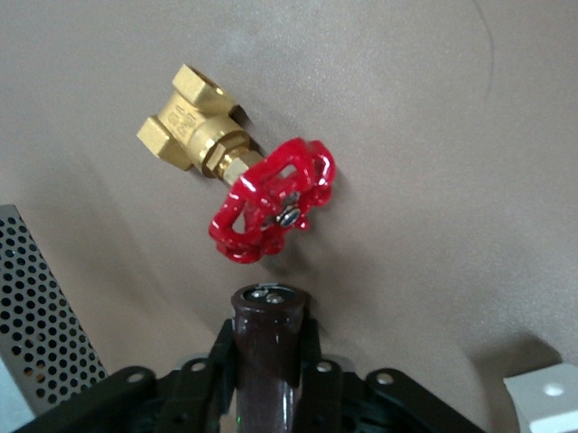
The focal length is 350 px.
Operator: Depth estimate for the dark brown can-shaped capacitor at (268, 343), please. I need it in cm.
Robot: Around 13.0 cm
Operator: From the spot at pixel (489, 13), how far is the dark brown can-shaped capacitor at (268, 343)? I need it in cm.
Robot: Around 14.4 cm
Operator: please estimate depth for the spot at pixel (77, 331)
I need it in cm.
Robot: Around 17.8 cm
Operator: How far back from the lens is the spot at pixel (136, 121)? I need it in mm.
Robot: Around 157 mm
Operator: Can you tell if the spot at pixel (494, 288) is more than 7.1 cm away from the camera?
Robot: Yes
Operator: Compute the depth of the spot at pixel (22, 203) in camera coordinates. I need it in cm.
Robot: Around 17.6 cm
